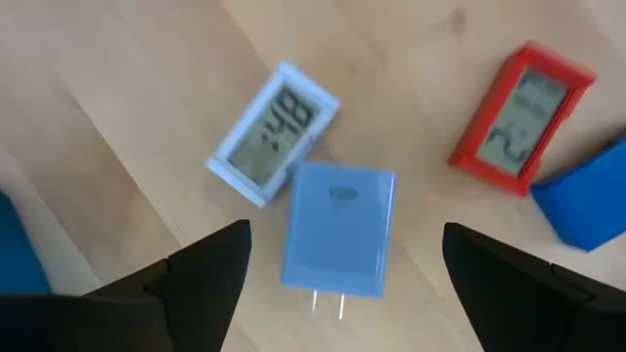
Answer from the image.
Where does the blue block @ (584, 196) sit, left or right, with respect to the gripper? right
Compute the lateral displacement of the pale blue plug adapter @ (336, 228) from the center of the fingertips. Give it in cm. 0.1 cm to the left
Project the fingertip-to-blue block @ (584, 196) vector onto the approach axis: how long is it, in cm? 3.4 cm
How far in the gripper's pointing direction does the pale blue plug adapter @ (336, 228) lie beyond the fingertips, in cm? 2.5 cm
